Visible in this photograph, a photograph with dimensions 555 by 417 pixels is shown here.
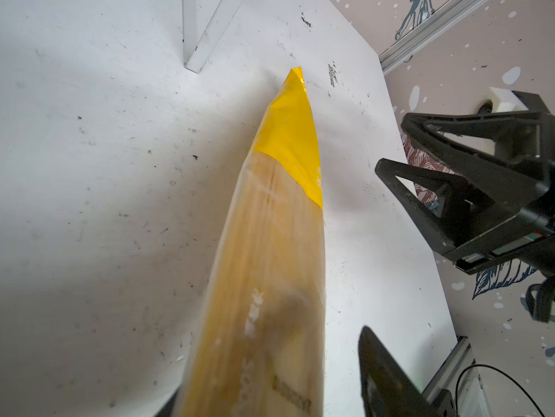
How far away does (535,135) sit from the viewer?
0.400 feet

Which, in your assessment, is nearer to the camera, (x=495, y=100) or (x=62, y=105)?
(x=62, y=105)

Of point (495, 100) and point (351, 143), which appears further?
point (351, 143)

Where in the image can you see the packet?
(276,253)

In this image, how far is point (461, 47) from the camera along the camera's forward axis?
0.547 metres

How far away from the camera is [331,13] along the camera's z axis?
49.1 cm

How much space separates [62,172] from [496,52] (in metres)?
0.783

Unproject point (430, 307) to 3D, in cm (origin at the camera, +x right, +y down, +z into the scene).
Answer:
(28.9, 17.3, 42.1)

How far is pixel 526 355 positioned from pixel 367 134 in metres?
0.520

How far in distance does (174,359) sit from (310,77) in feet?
1.170

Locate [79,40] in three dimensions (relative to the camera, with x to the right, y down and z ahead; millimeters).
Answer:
(-129, -103, 161)

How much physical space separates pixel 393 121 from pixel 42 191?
2.116 ft

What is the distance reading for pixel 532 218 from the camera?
114 millimetres

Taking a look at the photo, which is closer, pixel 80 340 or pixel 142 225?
pixel 80 340

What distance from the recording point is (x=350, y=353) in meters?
0.250

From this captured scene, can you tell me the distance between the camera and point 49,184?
0.134m

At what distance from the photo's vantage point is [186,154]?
0.619ft

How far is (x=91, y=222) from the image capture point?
14.1 centimetres
